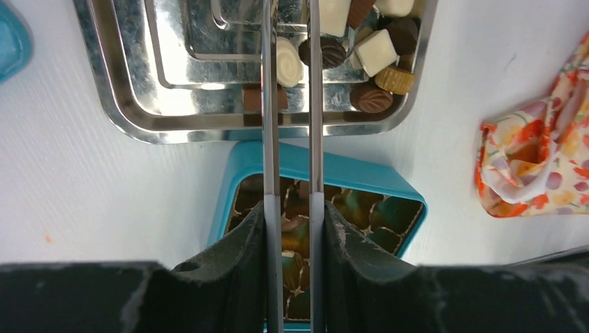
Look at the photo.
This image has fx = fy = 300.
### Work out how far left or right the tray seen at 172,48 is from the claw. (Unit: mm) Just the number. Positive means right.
-91

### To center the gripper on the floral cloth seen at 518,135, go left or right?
right

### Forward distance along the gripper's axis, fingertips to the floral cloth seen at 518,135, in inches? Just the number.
6

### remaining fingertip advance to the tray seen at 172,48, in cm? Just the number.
13

